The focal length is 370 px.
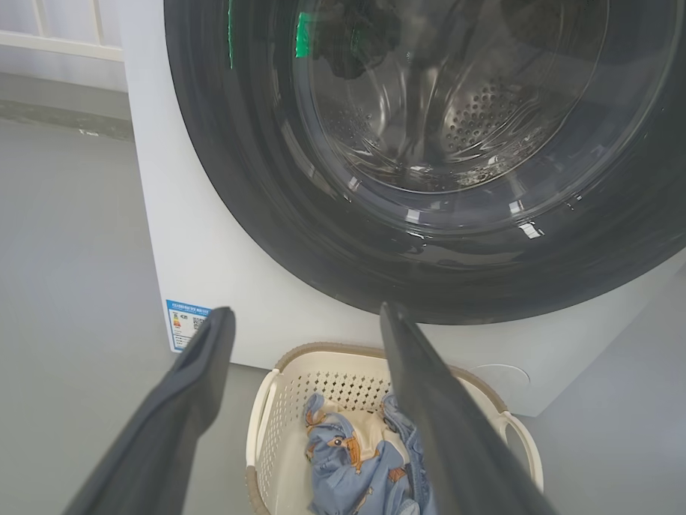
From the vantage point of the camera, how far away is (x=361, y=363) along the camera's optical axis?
480 millimetres

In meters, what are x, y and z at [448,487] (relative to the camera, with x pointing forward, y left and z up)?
(0.066, -0.018, -0.040)

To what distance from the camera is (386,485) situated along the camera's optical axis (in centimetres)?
39.6

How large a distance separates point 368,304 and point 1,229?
796 millimetres

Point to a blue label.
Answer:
(189,323)

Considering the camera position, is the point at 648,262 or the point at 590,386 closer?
the point at 648,262

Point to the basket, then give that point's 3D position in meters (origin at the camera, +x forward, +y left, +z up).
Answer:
(266, 437), at (0.387, 0.080, -0.188)

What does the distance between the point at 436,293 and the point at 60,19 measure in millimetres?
1222

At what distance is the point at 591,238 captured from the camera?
33.7cm

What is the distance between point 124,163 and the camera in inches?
38.82

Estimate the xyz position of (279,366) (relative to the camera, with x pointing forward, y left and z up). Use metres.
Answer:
(0.430, 0.074, -0.126)

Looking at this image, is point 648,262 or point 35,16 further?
point 35,16

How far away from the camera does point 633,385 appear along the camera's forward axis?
701mm

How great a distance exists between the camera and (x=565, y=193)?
13.38 inches

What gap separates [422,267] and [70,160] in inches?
41.02

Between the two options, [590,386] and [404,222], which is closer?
[404,222]

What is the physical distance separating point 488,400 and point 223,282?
347 millimetres

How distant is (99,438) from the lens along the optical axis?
0.446 metres

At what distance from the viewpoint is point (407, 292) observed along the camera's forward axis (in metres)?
0.388

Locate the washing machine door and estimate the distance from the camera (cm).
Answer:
[258,175], 32.7 cm
